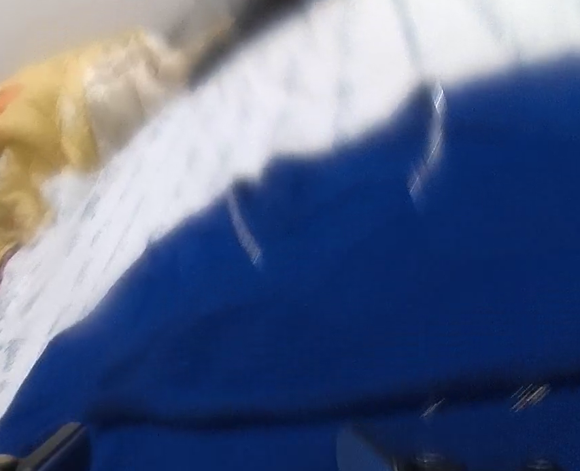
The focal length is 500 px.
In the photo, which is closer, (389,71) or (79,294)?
(389,71)

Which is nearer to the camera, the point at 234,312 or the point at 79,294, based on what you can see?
the point at 234,312

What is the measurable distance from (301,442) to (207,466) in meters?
0.049

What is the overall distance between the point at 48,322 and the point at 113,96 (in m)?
0.444

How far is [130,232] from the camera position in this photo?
48.9 cm

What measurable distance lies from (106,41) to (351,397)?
1006 millimetres

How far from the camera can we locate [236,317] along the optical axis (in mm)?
257

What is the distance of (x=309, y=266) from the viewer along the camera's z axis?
25.3 centimetres

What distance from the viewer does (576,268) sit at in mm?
159

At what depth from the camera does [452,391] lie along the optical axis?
0.156m

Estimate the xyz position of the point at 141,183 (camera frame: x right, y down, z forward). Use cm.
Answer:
(-17.3, -6.5, 58.4)

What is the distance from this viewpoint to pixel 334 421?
180 millimetres

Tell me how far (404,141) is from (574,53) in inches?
4.55

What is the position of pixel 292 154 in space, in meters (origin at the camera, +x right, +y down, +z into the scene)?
(0.002, -0.058, 0.363)

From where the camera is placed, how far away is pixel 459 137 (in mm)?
249

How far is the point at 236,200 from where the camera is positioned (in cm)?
36.6

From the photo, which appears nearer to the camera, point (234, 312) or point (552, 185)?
point (552, 185)

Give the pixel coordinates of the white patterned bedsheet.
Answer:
(154, 170)
